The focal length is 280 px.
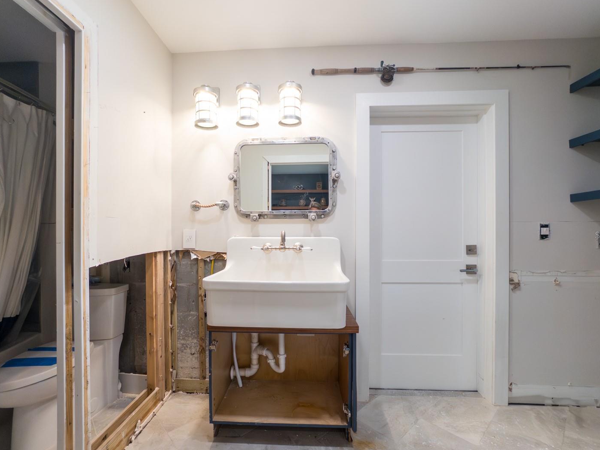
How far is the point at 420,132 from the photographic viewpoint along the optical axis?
5.91ft

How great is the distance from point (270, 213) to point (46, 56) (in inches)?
59.2

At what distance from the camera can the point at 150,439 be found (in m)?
1.30

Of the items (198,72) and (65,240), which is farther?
(198,72)

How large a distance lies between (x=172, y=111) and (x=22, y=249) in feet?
3.56

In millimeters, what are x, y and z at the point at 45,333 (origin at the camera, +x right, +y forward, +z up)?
(-1486, 1567, -636)

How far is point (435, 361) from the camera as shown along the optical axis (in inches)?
69.6

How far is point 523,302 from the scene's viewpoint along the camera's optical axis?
165cm

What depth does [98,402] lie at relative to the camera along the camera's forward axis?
143 centimetres

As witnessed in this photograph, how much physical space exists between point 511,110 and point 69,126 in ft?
7.20

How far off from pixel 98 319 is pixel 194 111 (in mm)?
1312

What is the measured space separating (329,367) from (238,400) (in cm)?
57

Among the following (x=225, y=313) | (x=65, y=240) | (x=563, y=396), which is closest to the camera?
(x=65, y=240)

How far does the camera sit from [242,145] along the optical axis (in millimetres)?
1678

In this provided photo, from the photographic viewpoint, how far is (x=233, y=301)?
1.23 m

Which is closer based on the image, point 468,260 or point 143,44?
point 143,44

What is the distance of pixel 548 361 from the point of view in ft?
5.34

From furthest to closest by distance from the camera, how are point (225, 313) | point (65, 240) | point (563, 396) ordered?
point (563, 396)
point (225, 313)
point (65, 240)

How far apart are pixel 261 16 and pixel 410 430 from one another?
2249mm

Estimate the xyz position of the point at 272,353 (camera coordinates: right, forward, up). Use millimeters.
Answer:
(-170, 1680, -788)

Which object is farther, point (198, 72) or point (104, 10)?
point (198, 72)

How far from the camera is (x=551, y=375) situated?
1.62 metres

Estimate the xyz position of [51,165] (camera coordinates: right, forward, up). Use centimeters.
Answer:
(-131, 145, 31)
